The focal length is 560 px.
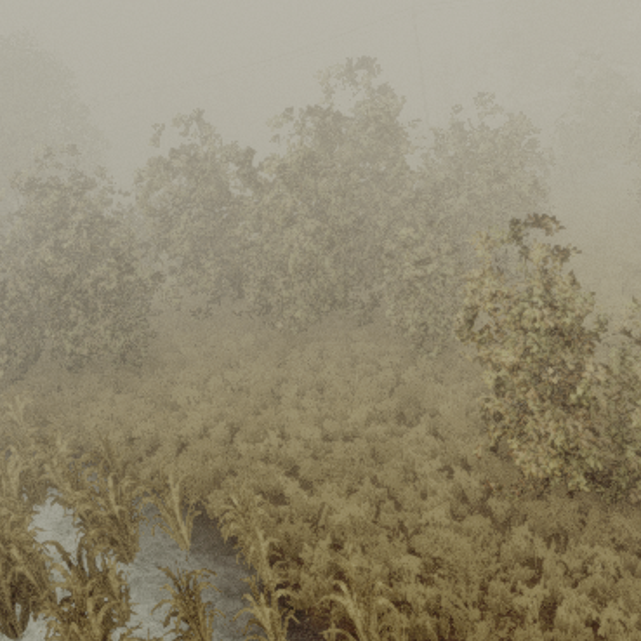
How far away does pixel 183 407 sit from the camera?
14099 millimetres

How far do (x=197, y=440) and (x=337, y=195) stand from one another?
286 inches

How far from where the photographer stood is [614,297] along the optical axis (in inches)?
592

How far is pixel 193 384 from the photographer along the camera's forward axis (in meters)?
15.1

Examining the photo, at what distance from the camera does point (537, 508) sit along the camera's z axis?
9.11 metres

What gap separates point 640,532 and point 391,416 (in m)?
4.86

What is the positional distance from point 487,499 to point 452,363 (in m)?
4.33

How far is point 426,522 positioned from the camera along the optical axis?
947cm

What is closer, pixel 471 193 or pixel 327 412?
pixel 327 412

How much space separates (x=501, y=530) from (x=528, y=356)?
10.2ft

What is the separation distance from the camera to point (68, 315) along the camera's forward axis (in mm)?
16783

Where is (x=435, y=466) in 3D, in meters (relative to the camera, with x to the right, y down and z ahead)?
(1.93, 2.43, 10.50)

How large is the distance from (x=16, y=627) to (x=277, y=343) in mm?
9037

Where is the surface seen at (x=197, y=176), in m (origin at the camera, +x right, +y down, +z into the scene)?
(-3.90, -4.55, 16.65)

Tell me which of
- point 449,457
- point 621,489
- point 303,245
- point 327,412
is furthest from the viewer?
point 303,245

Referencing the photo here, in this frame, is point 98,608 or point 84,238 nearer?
point 98,608

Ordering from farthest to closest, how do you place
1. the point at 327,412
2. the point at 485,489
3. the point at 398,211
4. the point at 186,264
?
the point at 186,264, the point at 398,211, the point at 327,412, the point at 485,489

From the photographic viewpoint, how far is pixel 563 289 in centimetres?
779

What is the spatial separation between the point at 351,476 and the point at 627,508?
437cm

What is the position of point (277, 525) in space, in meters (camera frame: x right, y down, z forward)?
(-0.81, 3.41, 10.26)

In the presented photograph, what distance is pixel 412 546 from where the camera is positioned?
9473mm

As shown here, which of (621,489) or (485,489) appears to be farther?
(485,489)
